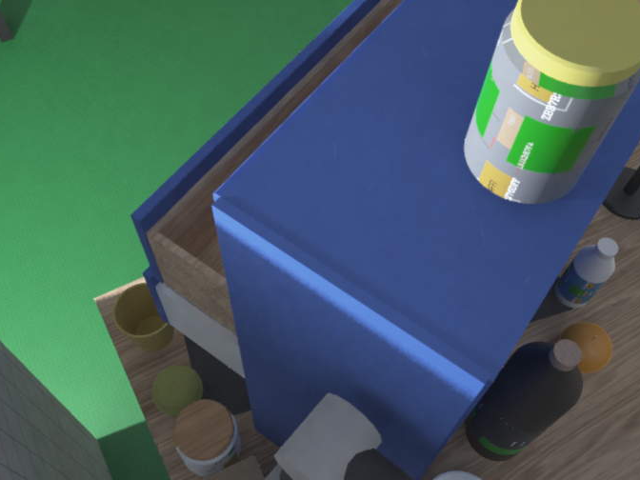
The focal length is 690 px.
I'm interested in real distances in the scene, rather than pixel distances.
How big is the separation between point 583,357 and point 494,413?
0.217m

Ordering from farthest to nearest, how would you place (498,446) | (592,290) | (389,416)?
(592,290)
(498,446)
(389,416)

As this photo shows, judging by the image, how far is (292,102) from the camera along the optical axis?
0.778 m

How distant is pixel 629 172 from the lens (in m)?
1.220

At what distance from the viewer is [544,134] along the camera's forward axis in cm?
42.2

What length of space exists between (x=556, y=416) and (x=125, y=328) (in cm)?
59.8

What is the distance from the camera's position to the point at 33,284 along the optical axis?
1768 millimetres

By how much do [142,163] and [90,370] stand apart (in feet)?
1.998

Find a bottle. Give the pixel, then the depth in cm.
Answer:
(587, 273), 101.1 cm

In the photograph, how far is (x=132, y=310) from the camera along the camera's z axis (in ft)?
3.380

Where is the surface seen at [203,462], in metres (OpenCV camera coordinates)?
(-0.147, 0.280, 0.878)

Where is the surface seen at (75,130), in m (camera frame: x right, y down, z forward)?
(-0.701, -0.313, 2.015)

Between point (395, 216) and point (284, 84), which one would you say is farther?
point (284, 84)

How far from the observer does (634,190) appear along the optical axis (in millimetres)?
1183

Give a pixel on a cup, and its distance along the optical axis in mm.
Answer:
(141, 319), 1059 mm

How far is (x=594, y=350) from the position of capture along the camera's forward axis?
0.990m

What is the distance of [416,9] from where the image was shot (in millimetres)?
589

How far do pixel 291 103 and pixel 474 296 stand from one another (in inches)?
15.66

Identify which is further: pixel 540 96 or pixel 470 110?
pixel 470 110

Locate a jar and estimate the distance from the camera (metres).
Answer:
(554, 93), 0.393 metres
